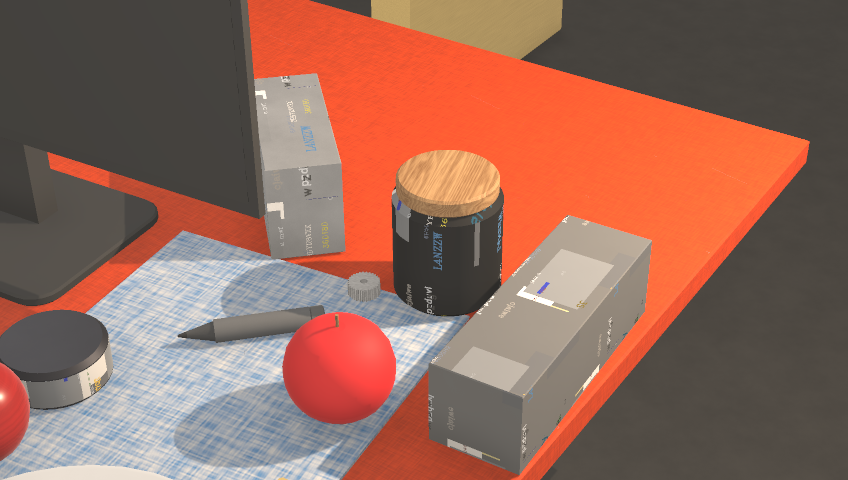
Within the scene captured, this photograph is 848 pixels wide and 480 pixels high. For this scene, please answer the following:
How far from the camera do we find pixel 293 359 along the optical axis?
0.971 metres

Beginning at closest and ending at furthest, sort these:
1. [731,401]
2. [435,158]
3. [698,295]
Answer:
1. [435,158]
2. [731,401]
3. [698,295]

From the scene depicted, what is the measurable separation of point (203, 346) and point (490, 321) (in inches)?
9.43

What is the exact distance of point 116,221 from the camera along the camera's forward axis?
47.87 inches

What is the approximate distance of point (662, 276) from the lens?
3.801ft

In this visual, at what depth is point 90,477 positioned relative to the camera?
931 mm

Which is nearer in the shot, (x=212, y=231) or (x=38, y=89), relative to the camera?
(x=38, y=89)

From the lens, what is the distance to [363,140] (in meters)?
1.353

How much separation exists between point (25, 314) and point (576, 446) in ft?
3.300

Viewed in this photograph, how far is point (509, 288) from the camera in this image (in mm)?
1024

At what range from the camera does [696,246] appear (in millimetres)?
1195

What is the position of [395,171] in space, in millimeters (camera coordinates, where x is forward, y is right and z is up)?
(1303, -27, 65)

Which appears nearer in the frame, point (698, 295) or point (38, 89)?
point (38, 89)

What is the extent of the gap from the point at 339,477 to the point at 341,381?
0.067 meters

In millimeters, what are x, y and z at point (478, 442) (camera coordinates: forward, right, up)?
(966, 38, -142)

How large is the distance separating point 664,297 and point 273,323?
0.322m

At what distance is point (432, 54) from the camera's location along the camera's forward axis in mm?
1509
